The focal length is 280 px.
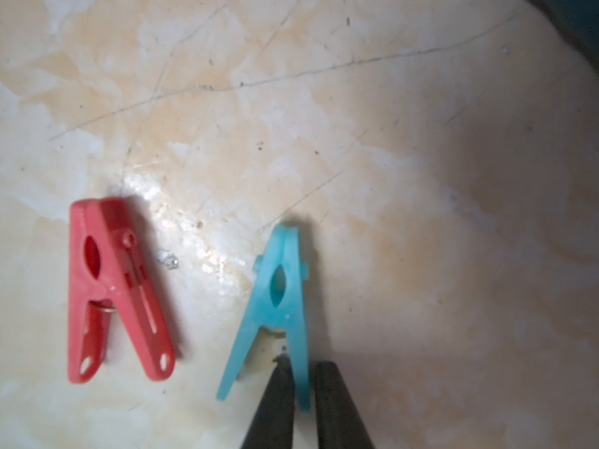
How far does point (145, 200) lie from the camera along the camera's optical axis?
0.304 ft

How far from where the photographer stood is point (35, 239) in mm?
96

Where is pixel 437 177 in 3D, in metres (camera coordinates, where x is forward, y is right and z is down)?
(0.089, 0.044, -0.014)

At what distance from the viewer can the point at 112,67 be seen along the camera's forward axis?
0.09 meters

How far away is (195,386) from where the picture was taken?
0.329 ft

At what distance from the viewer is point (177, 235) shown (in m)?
0.09

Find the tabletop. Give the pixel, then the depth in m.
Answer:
(464, 283), 0.093 m

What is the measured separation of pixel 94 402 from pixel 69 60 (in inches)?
4.29

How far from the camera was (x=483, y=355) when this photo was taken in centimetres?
9.6

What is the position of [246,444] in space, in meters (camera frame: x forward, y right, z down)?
(0.061, -0.012, 0.045)

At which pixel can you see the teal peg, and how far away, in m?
(278,291), 0.087 m

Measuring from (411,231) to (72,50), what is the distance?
0.389ft

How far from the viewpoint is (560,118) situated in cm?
8.6

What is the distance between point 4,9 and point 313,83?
0.10 metres

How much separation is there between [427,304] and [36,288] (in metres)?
0.13

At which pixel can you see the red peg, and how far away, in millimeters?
(114, 291), 84 millimeters

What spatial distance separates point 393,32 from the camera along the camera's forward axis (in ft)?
0.28
